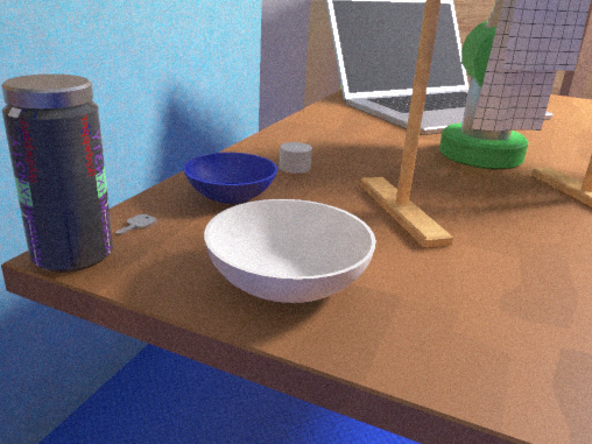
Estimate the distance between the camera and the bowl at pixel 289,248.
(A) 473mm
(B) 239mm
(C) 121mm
(A)

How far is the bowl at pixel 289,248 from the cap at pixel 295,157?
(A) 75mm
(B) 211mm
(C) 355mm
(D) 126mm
(B)

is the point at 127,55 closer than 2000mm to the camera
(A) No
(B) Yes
(B)

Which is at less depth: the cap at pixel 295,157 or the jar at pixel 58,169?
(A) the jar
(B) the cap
(A)

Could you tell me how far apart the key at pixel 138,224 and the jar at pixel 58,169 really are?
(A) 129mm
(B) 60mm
(A)

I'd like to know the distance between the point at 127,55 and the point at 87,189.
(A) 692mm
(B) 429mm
(A)

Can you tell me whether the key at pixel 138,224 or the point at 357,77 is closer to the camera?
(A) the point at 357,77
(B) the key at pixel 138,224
(B)

